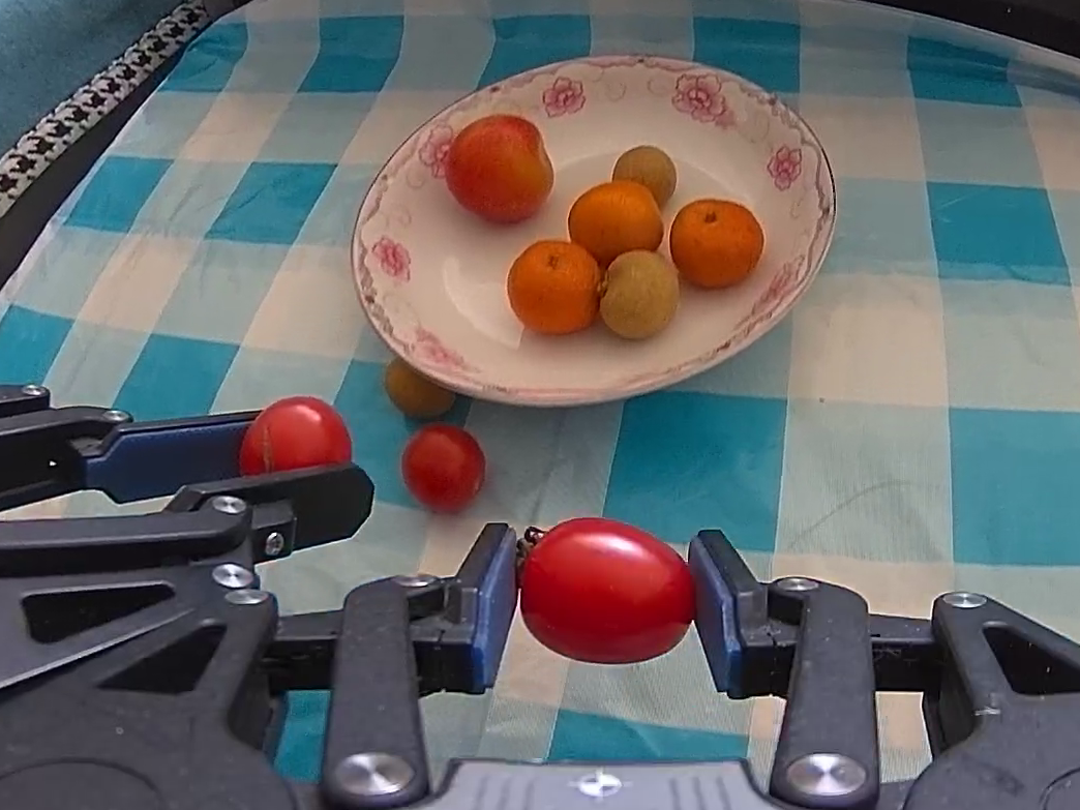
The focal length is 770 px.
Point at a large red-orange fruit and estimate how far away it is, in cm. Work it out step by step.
Location: (499, 167)
Endpoints: (480, 118), (515, 224)
Apparent size = sqrt((515 - 480)**2 + (224 - 118)**2) = 112 px
Physical size ~ 4.5 cm
Depth = focal length * physical size / apparent size = 770 * 4.5 / 112 = 30.9 cm
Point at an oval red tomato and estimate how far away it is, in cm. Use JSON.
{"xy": [607, 588], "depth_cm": 12.5}
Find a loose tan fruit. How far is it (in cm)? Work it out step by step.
Location: (416, 389)
Endpoints: (384, 374), (442, 413)
Apparent size = sqrt((442 - 384)**2 + (413 - 374)**2) = 70 px
Physical size ~ 2.5 cm
Depth = focal length * physical size / apparent size = 770 * 2.5 / 70 = 27.5 cm
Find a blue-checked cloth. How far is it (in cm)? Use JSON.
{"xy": [954, 373], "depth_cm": 24.9}
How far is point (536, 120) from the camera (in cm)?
33.6
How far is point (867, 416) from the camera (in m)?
0.246
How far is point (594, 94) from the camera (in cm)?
33.4
